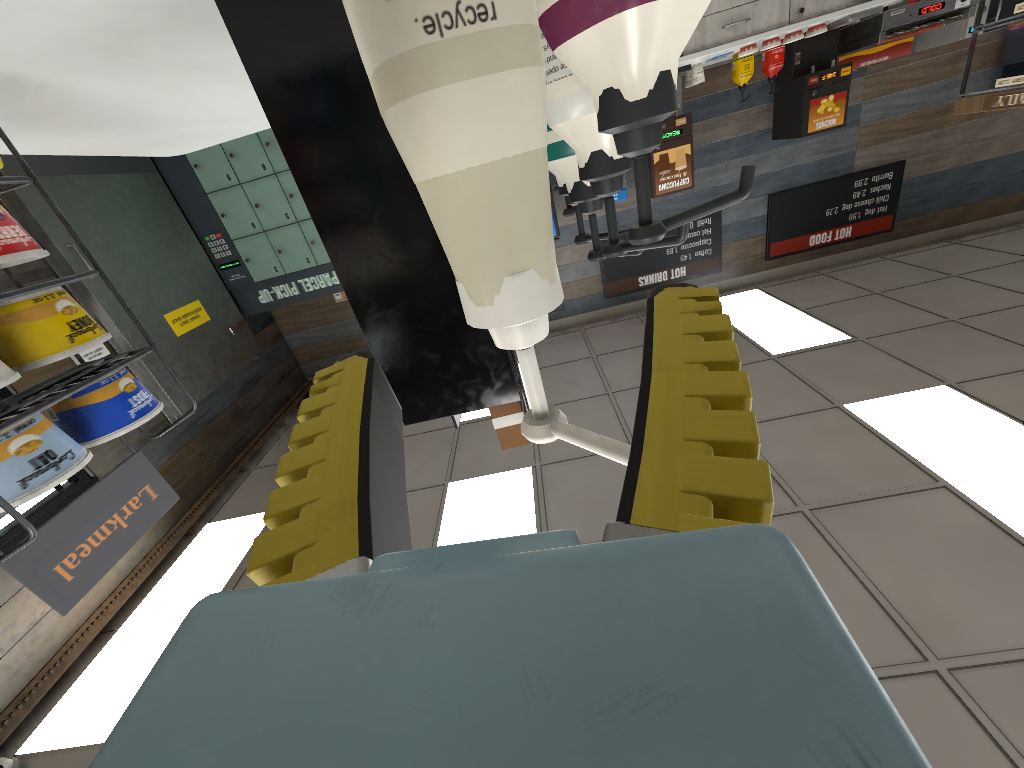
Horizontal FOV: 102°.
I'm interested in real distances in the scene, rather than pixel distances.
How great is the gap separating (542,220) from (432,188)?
0.167 feet

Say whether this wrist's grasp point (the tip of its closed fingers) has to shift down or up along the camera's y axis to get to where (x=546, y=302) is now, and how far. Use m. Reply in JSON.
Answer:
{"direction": "up", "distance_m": 0.033}

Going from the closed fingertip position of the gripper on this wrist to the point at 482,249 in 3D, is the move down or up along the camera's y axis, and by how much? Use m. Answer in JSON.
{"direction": "up", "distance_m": 0.053}

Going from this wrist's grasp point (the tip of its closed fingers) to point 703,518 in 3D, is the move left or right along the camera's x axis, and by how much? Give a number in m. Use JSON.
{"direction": "right", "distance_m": 0.027}

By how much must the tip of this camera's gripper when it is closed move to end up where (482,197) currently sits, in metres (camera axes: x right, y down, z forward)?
(-0.013, -0.071, 0.035)

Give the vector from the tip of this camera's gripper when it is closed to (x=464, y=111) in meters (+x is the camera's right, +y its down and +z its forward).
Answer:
(-0.018, -0.095, 0.017)

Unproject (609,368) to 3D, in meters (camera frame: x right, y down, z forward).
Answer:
(0.769, -0.122, 3.251)

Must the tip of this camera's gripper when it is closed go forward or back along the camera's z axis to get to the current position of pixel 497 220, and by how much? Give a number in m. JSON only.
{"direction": "forward", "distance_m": 0.041}

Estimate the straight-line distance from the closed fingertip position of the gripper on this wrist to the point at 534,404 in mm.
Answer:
117

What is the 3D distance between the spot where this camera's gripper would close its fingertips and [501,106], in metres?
0.10

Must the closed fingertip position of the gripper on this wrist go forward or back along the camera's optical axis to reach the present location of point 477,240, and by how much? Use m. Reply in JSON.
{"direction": "forward", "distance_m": 0.045}

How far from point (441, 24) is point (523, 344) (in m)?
0.13

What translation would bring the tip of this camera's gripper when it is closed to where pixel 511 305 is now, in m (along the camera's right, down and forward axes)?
(-0.001, -0.030, 0.061)

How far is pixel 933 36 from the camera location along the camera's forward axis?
9.555 ft

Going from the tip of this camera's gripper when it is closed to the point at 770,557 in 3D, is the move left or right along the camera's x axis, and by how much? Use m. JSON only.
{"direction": "right", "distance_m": 0.027}

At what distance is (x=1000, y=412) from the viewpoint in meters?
1.97

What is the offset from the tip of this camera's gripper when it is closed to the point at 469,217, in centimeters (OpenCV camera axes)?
(-1.9, -6.4, 3.9)

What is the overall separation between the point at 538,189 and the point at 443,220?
0.146ft

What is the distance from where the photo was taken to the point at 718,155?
3430mm

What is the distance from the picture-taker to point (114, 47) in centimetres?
51.9
